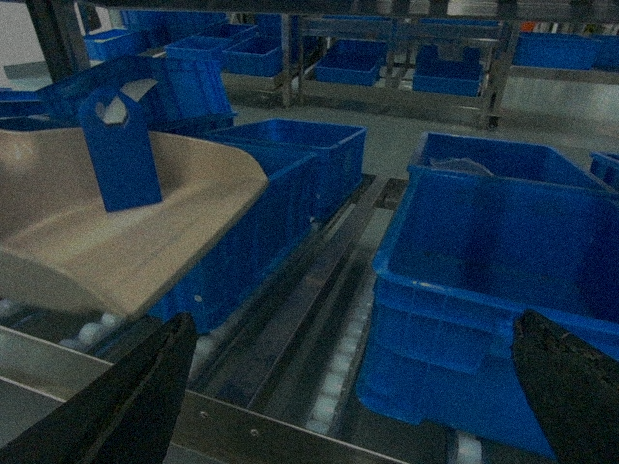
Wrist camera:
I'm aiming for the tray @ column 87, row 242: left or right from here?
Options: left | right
left

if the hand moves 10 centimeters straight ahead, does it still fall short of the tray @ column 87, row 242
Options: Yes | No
Yes

